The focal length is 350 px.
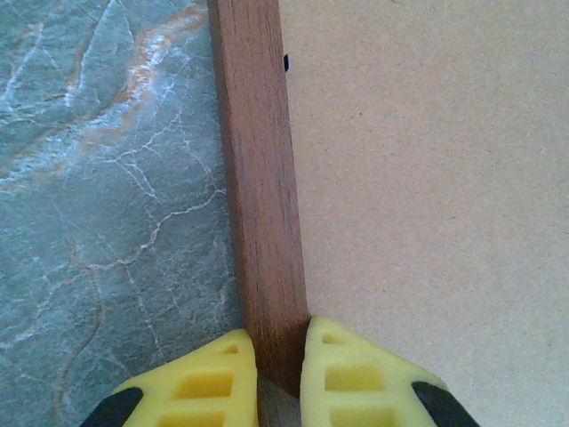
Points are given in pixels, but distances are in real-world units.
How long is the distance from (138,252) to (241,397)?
4.8 cm

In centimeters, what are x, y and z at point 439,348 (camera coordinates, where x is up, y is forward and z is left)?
(-4.5, 11.6, -5.3)

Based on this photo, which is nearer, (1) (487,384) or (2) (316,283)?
(2) (316,283)

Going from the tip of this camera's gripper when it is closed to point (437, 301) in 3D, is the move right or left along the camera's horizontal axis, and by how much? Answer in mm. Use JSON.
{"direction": "right", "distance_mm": 51}

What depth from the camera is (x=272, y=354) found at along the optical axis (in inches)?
3.50

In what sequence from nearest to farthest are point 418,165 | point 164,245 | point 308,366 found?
point 308,366 → point 164,245 → point 418,165

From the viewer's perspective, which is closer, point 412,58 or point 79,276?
point 79,276

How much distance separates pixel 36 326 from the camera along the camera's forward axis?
8.4 centimetres

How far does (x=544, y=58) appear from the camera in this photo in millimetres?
126

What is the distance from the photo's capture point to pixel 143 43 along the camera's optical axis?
89 millimetres

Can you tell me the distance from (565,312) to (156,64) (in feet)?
0.55

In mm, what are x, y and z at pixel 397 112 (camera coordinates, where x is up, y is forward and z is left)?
(32, 110, -37)

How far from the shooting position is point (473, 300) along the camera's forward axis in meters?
0.12

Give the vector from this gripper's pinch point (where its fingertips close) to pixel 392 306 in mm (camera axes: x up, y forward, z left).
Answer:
(6, 16, -34)

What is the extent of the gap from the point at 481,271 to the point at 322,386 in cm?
8.6

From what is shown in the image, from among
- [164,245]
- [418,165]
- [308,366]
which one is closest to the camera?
[308,366]

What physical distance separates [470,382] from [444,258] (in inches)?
1.80

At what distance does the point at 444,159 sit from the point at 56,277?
118mm

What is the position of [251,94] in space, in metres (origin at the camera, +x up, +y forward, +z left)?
(0.029, 0.086, 0.007)

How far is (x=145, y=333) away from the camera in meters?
0.09

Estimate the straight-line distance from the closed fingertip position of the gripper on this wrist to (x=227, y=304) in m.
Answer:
0.02

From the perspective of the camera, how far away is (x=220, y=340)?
81 mm

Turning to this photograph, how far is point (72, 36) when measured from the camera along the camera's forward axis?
0.277 ft

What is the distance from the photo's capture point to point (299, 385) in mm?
93

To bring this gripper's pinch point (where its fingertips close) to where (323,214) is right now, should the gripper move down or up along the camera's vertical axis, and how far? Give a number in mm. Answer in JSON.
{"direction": "up", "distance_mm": 35}

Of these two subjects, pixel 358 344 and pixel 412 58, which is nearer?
pixel 358 344

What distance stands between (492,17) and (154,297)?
0.464ft
